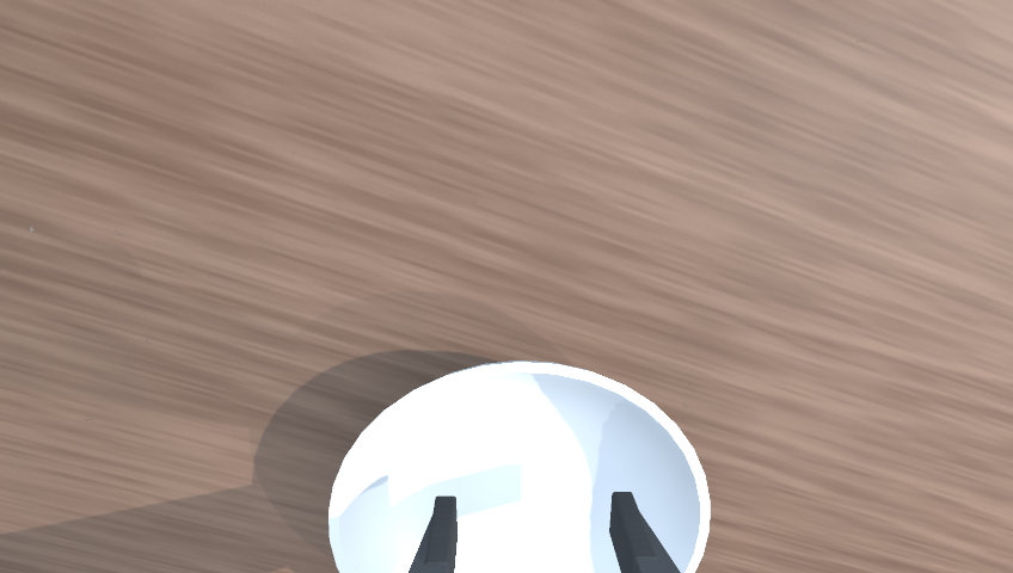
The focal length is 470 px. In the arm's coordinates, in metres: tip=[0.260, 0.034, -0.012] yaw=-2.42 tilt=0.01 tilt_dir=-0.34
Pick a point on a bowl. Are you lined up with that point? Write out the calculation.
Bowl: at (517, 474)
Where the gripper would land: (528, 461)
Gap right in the image ≈ -0.003 m
Gap up in the image ≈ -0.005 m
Image right, in the arm's axes = (cos(yaw), sin(yaw)) = (cos(-2.42), sin(-2.42)) = (-0.751, -0.661)
Image up, in the arm's axes = (-sin(yaw), cos(yaw)) = (0.661, -0.751)
Move = gap right × image right + gap up × image up = -0.003 × (-0.751, -0.661) + (-0.005) × (0.661, -0.751) = (-0.001, 0.006) m
New position = tip + move = (0.260, 0.034) + (-0.001, 0.006) = (0.259, 0.040) m
Distance to move = √((-0.001)² + 0.006²) = 0.006 m
Lined up (within 0.02 m)? 0.006 < 0.02, so yes
